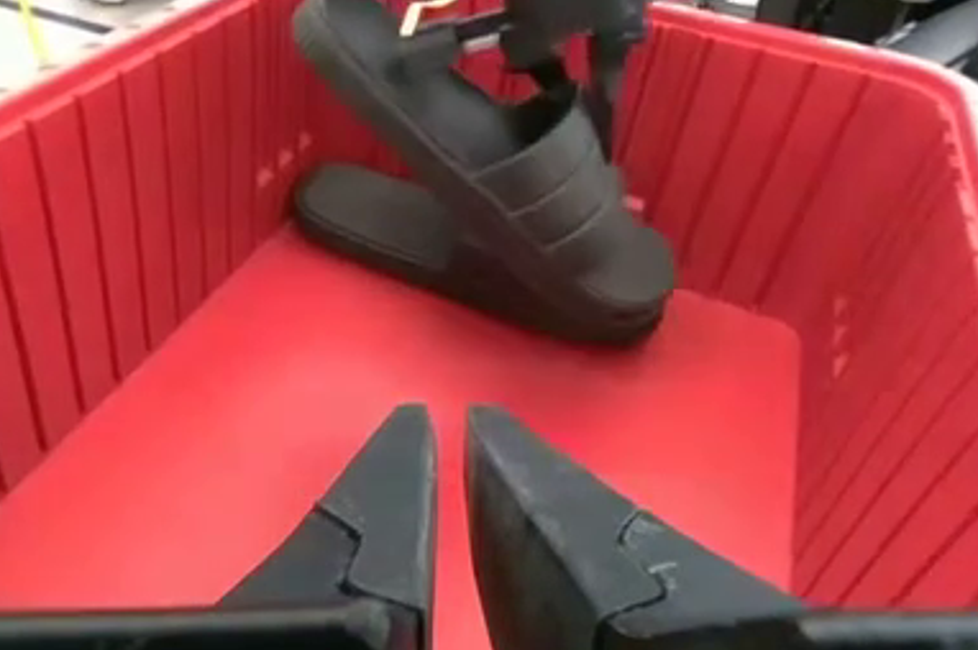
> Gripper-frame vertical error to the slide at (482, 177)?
3.6 centimeters down
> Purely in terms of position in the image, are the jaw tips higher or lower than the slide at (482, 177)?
lower
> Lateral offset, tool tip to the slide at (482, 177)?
4.4 centimeters right
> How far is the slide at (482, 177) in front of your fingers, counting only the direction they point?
31.6 centimeters
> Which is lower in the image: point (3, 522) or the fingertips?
point (3, 522)
